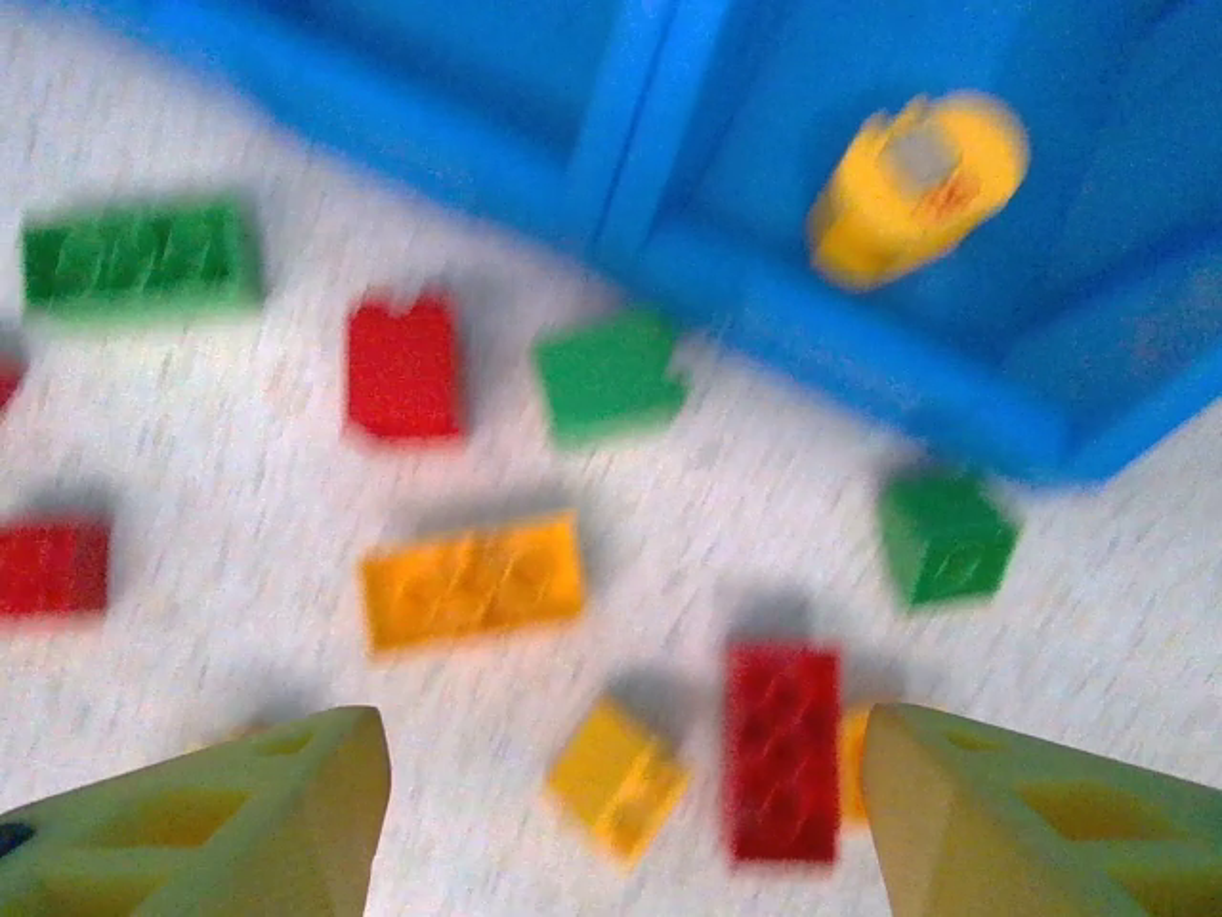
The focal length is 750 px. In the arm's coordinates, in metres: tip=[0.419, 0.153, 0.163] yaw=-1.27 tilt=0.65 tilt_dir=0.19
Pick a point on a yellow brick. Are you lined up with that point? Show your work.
Yellow brick: pixel (493, 581)
Spot straight below the gripper: (585, 663)
Gap right in the image ≈ -0.028 m
Gap up in the image ≈ 0.025 m
Image right, in the arm's axes = (cos(yaw), sin(yaw)) = (cos(-1.27), sin(-1.27)) = (0.296, -0.955)
Image up, in the arm's axes = (-sin(yaw), cos(yaw)) = (0.955, 0.296)
Move = gap right × image right + gap up × image up = -0.028 × (0.296, -0.955) + 0.025 × (0.955, 0.296) = (0.016, 0.034) m
New position = tip + move = (0.419, 0.153) + (0.016, 0.034) = (0.435, 0.187) m
Distance to move = √(0.016² + 0.034²) = 0.038 m
Lined up (within 0.02 m)? 0.038 ≥ 0.02, so no
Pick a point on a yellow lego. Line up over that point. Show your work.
Yellow lego: pixel (617, 782)
Spot straight below the gripper: (585, 663)
Gap right in the image ≈ 0.008 m
Gap up in the image ≈ -0.031 m
Image right, in the arm's axes = (cos(yaw), sin(yaw)) = (cos(-1.27), sin(-1.27)) = (0.296, -0.955)
Image up, in the arm's axes = (-sin(yaw), cos(yaw)) = (0.955, 0.296)
Move = gap right × image right + gap up × image up = 0.008 × (0.296, -0.955) + (-0.031) × (0.955, 0.296) = (-0.027, -0.017) m
New position = tip + move = (0.419, 0.153) + (-0.027, -0.017) = (0.392, 0.136) m
Distance to move = √((-0.027)² + (-0.017)²) = 0.032 m
Lined up already (within 0.02 m)? 0.032 ≥ 0.02, so no
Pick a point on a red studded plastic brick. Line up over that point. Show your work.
Red studded plastic brick: pixel (783, 686)
Spot straight below the gripper: (585, 663)
Gap right in the image ≈ 0.059 m
Gap up in the image ≈ -0.007 m
Image right, in the arm's axes = (cos(yaw), sin(yaw)) = (cos(-1.27), sin(-1.27)) = (0.296, -0.955)
Image up, in the arm's axes = (-sin(yaw), cos(yaw)) = (0.955, 0.296)
Move = gap right × image right + gap up × image up = 0.059 × (0.296, -0.955) + (-0.007) × (0.955, 0.296) = (0.011, -0.058) m
New position = tip + move = (0.419, 0.153) + (0.011, -0.058) = (0.430, 0.095) m
Distance to move = √(0.011² + (-0.058)²) = 0.059 m
Lined up already (within 0.02 m)? 0.059 ≥ 0.02, so no
